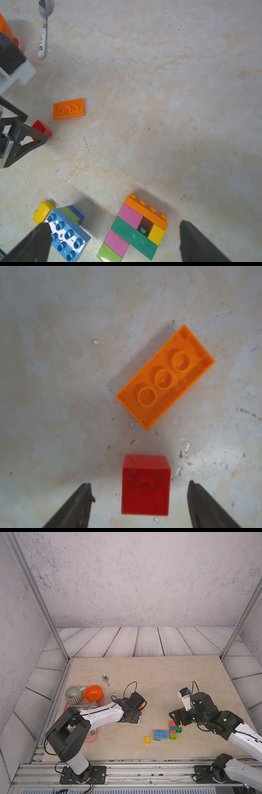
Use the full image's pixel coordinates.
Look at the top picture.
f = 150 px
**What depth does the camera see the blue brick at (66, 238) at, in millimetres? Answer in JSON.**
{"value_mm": 177}

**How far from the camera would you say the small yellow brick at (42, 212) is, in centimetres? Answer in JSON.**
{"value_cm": 23.1}

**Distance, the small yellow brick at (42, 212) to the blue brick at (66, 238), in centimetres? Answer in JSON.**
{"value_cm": 8.5}

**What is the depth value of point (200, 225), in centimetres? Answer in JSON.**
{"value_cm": 21.8}

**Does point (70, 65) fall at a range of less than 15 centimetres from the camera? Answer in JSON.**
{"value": false}

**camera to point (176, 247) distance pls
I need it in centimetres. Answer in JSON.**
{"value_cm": 21.3}

